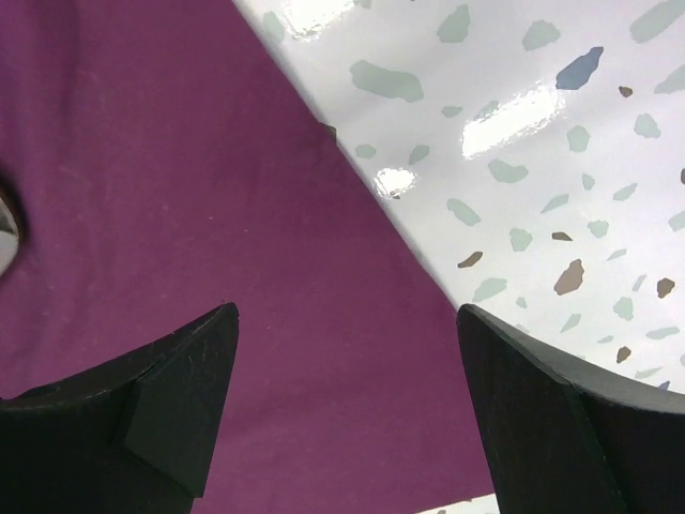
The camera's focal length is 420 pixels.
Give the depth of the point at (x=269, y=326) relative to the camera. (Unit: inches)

9.9

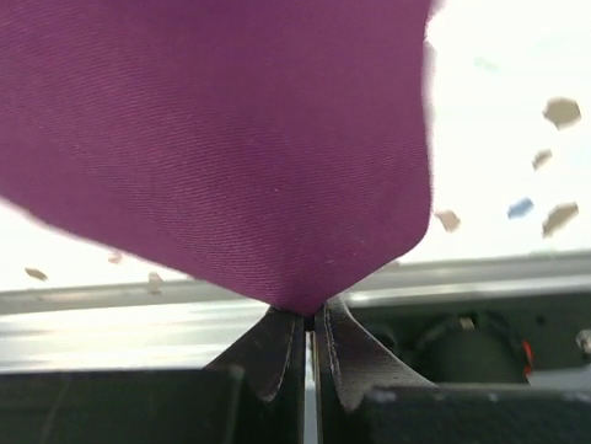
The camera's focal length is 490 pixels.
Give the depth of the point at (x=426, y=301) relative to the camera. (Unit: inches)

12.2

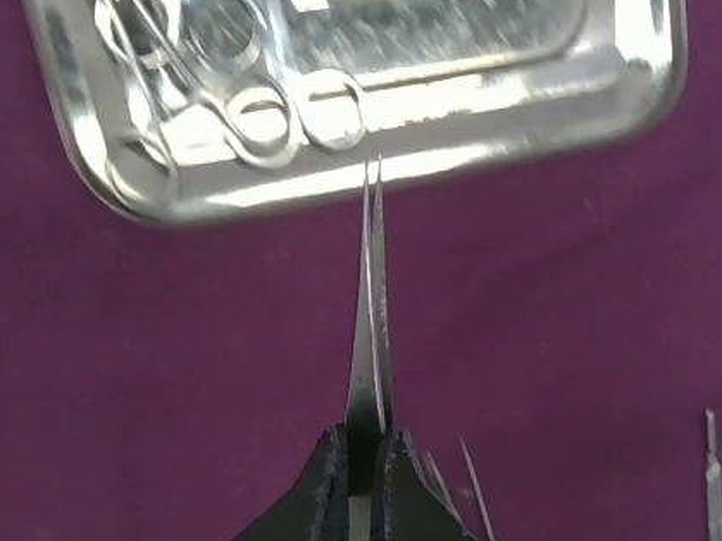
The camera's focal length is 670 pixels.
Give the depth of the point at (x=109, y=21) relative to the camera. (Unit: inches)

9.4

